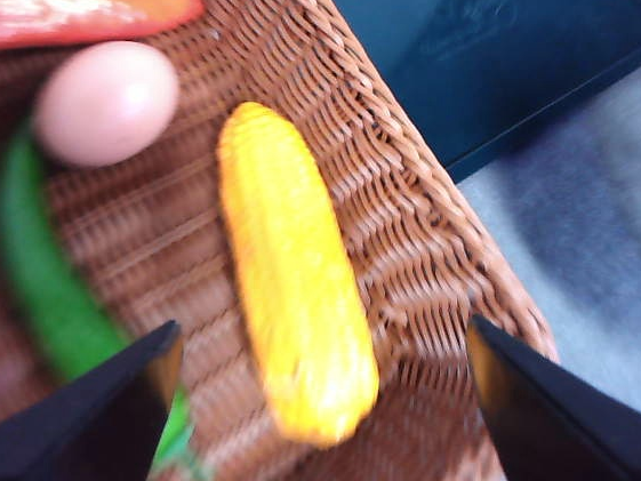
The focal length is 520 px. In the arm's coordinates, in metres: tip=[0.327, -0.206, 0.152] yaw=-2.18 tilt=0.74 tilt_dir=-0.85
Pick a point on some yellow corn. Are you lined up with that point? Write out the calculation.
Yellow corn: pixel (295, 310)
Spot straight below the gripper: (288, 356)
Offset right in the image ≈ 0.002 m
Offset up in the image ≈ 0.017 m
Image right, in the arm's axes = (cos(yaw), sin(yaw)) = (cos(-2.18), sin(-2.18)) = (-0.572, -0.820)
Image up, in the arm's axes = (-sin(yaw), cos(yaw)) = (0.820, -0.572)
Move = offset right * image right + offset up * image up = 0.002 * (-0.572, -0.820) + 0.017 * (0.820, -0.572) = (0.013, -0.011) m
Goal = tip + move = (0.327, -0.206) + (0.013, -0.011) = (0.340, -0.217) m
Distance to move = sqrt(0.013^2 + (-0.011)^2) = 0.017 m
Lined up (within 0.02 m)? 0.017 < 0.02, so yes
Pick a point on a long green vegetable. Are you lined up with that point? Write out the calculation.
Long green vegetable: pixel (48, 288)
Spot straight below the gripper: (288, 356)
Offset right in the image ≈ -0.088 m
Offset up in the image ≈ 0.024 m
Image right, in the arm's axes = (cos(yaw), sin(yaw)) = (cos(-2.18), sin(-2.18)) = (-0.572, -0.820)
Image up, in the arm's axes = (-sin(yaw), cos(yaw)) = (0.820, -0.572)
Move = offset right * image right + offset up * image up = -0.088 * (-0.572, -0.820) + 0.024 * (0.820, -0.572) = (0.070, 0.058) m
Goal = tip + move = (0.327, -0.206) + (0.070, 0.058) = (0.397, -0.148) m
Distance to move = sqrt(0.070^2 + 0.058^2) = 0.091 m
Lined up (within 0.02 m)? 0.091 >= 0.02, so no
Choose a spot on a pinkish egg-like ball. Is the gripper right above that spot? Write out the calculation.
Pinkish egg-like ball: pixel (107, 102)
Spot straight below the gripper: (288, 356)
Offset right in the image ≈ -0.075 m
Offset up in the image ≈ 0.099 m
Image right, in the arm's axes = (cos(yaw), sin(yaw)) = (cos(-2.18), sin(-2.18)) = (-0.572, -0.820)
Image up, in the arm's axes = (-sin(yaw), cos(yaw)) = (0.820, -0.572)
Move = offset right * image right + offset up * image up = -0.075 * (-0.572, -0.820) + 0.099 * (0.820, -0.572) = (0.124, 0.005) m
Goal = tip + move = (0.327, -0.206) + (0.124, 0.005) = (0.451, -0.201) m
Distance to move = sqrt(0.124^2 + 0.005^2) = 0.124 m
Lined up (within 0.02 m)? 0.124 >= 0.02, so no
